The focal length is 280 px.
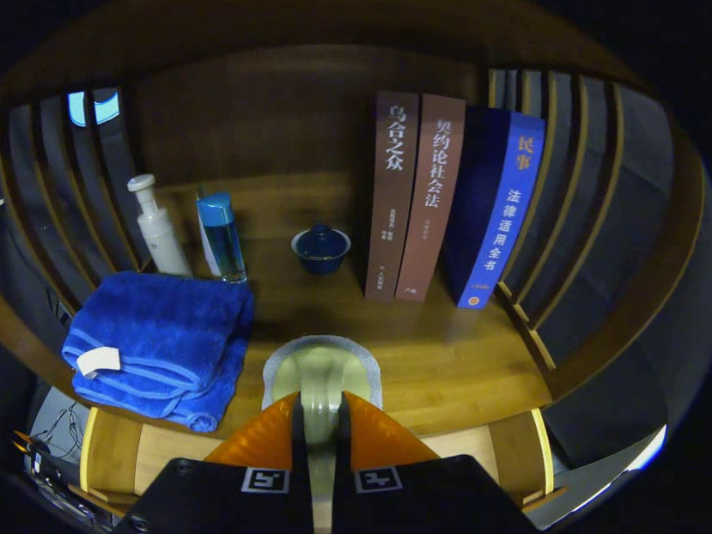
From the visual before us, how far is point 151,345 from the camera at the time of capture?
0.190 meters

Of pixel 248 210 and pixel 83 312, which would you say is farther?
pixel 248 210

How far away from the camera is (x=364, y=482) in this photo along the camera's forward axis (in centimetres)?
5.1

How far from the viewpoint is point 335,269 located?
372mm

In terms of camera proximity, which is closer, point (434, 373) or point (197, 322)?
point (197, 322)

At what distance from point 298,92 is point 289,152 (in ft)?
0.340

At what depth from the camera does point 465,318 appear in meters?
0.325

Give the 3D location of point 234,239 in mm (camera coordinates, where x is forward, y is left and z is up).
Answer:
(312, 144, 39)

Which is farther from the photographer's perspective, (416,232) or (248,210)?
(248,210)

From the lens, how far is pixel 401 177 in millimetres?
241

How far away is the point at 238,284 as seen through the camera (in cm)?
27.8

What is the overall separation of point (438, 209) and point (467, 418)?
233 mm

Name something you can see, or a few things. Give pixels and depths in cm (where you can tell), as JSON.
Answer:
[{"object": "wooden countertop", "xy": [446, 356], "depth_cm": 27.9}, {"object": "folded blue towel", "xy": [159, 348], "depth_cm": 19.0}, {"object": "dark blue lidded bowl", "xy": [321, 250], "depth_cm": 35.3}, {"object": "wooden drawer", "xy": [111, 456]}, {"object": "pale green ceramic cup", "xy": [321, 373]}, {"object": "blue bottle", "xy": [221, 236], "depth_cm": 29.7}]

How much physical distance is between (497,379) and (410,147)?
0.275m

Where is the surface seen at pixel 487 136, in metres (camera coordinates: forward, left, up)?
(0.238, -0.139, 0.154)

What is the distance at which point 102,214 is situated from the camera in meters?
0.245

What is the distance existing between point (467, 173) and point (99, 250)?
0.469 meters

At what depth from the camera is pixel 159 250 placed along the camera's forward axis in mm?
288
